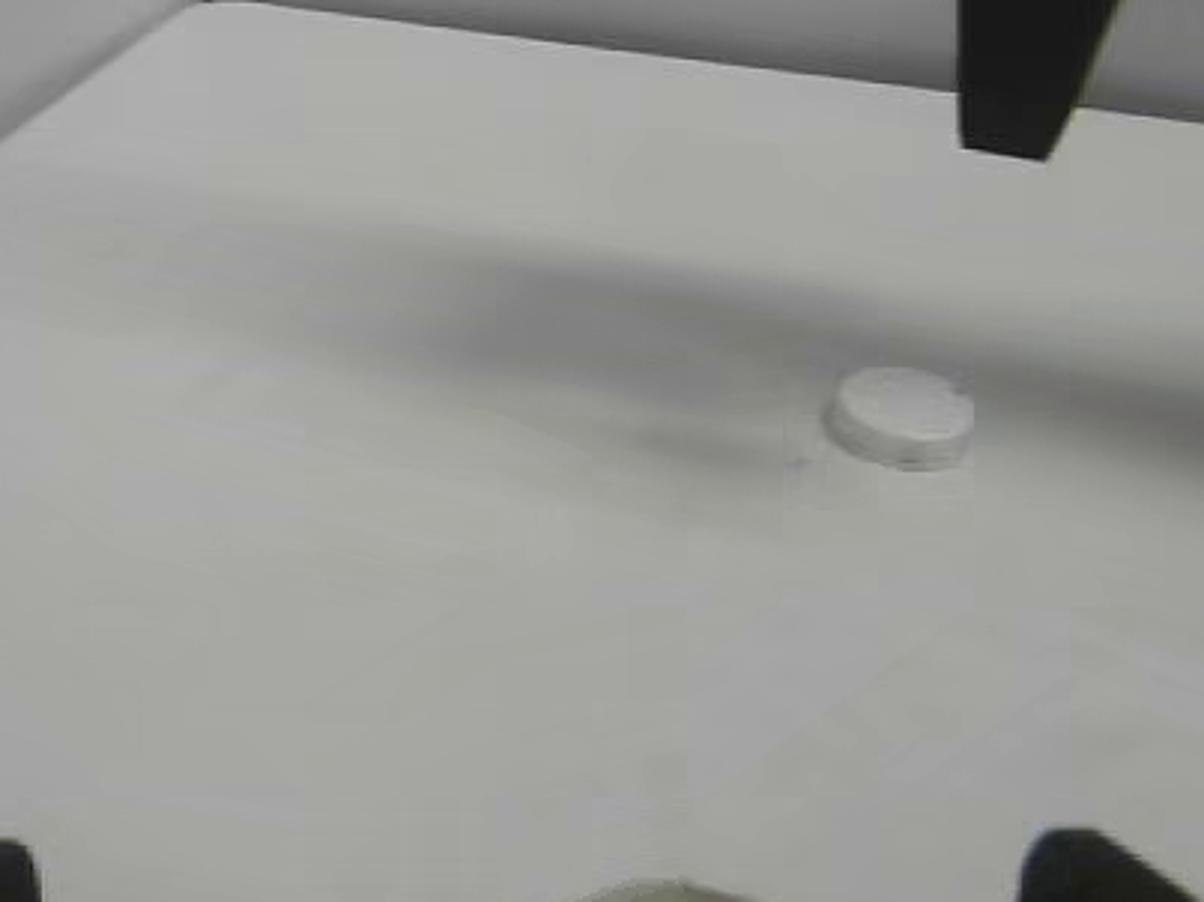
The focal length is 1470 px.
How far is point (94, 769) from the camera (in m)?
0.327
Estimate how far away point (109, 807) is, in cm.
31.8
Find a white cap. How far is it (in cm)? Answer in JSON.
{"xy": [891, 416], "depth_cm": 44.2}
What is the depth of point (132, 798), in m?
0.320
